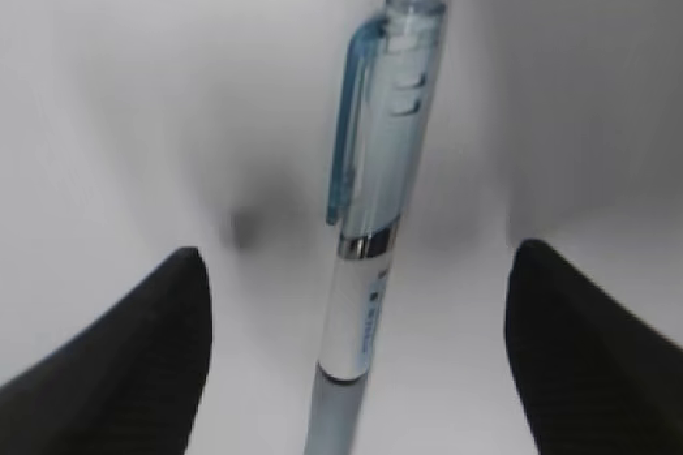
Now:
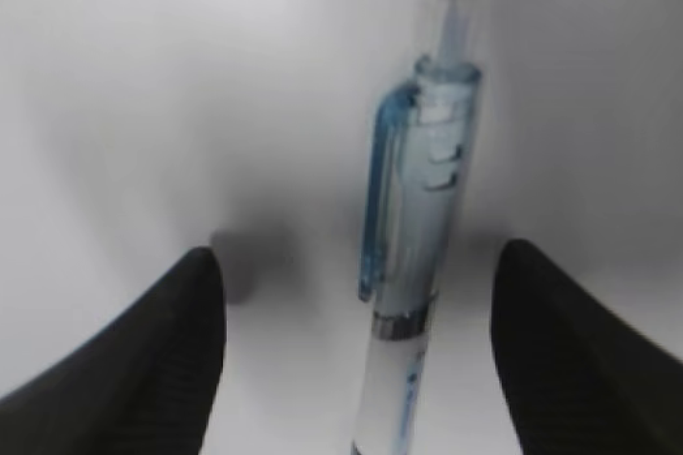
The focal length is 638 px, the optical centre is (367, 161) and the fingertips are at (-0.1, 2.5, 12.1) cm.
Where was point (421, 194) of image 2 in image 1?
[387, 120]
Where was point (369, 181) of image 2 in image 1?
[340, 110]
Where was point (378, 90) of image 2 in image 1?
[351, 20]
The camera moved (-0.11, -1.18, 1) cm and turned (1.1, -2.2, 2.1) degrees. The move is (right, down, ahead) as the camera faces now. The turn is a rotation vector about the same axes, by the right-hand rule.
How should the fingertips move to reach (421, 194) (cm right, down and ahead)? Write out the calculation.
Match in image 1: (387, 120)
Lens distortion: small
Corrected for the turn = (387, 120) rotated by (-1.1, 2.2, -2.1) degrees = (410, 131)
Disparity in y = 131 - 194 = -63 px
Pixels from centre = 131 - 161 = -30 px
Depth = (focal length * move down - pixels from centre * move ahead) / disparity = (638 * (-1.18) - (-30) * 1) / (-63) = (-752.84 - (-30)) / (-63) = -722.84 / (-63) = 11.5 cm
Right of the camera = (x - centre x) * depth / focal length = (421 - 367) * 11.5 / 638 = 1.0 cm
Down from the camera = (y - centre y) * depth / focal length = (194 - 161) * 11.5 / 638 = 0.6 cm
Offset = (right, down, depth) - fingertips = (1.0, 0.6, 11.5) - (-0.1, 2.5, 12.1) = (1.1, -1.9, -0.6) cm
Is that point where the fingertips would close? no
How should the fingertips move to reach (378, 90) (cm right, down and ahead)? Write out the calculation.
Match in image 1: (351, 20)
Lens distortion: small
Corrected for the turn = (351, 20) rotated by (-1.1, 2.2, -2.1) degrees = (371, 33)
Disparity in y = 33 - 90 = -57 px
Pixels from centre = 33 - 161 = -128 px
Depth = (focal length * move down - pixels from centre * move ahead) / disparity = (638 * (-1.18) - (-128) * 1) / (-57) = (-752.84 - (-128)) / (-57) = -624.84 / (-57) = 11.0 cm
Right of the camera = (x - centre x) * depth / focal length = (378 - 367) * 11.0 / 638 = 0.2 cm
Down from the camera = (y - centre y) * depth / focal length = (90 - 161) * 11.0 / 638 = -1.2 cm
Offset = (right, down, depth) - fingertips = (0.2, -1.2, 11.0) - (-0.1, 2.5, 12.1) = (0.3, -3.7, -1.1) cm
Is that point where the fingertips would close? no
